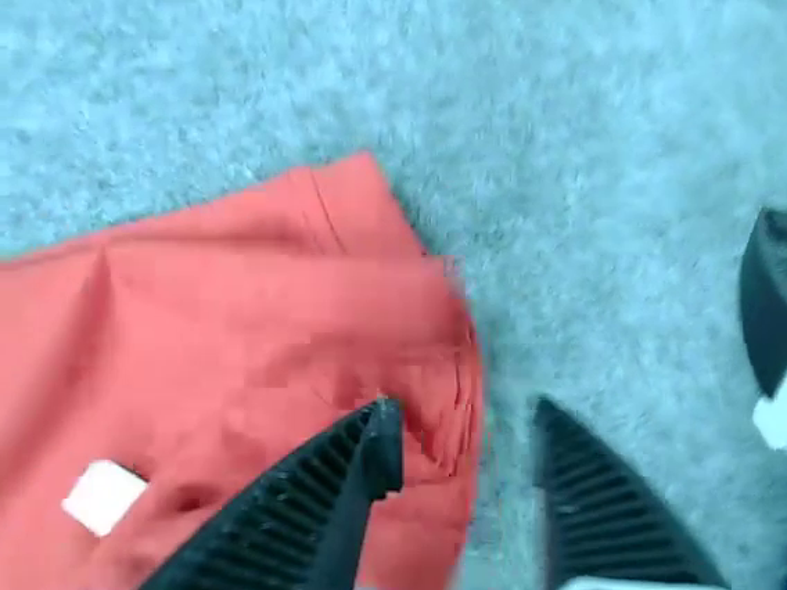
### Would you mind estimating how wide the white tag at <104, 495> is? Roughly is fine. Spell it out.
two centimetres

